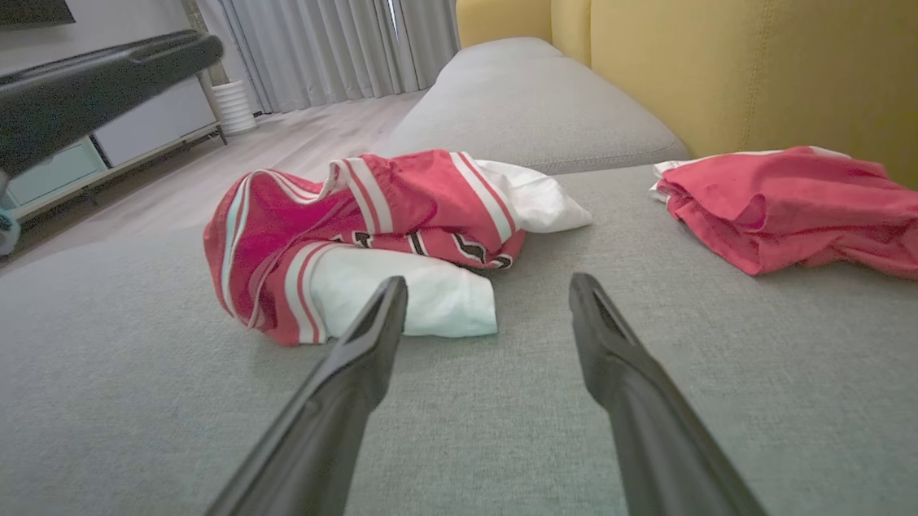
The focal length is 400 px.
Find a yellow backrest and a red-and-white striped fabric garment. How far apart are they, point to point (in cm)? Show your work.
Yellow backrest: at (787, 38), depth ≈ 47.1 cm
Red-and-white striped fabric garment: at (414, 203), depth ≈ 24.8 cm
Gap across the image ≈ 47.3 cm
Depth gap = 47.1 − 24.8 = 22.3 cm
Total distance = √(gap across the image² + depth gap²) = √(47.3² + 22.3²) = 52.3 cm
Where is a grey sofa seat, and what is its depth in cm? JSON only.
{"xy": [519, 107], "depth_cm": 78.1}
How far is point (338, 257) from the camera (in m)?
0.24
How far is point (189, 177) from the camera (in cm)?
222.4
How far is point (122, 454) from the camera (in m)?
0.21
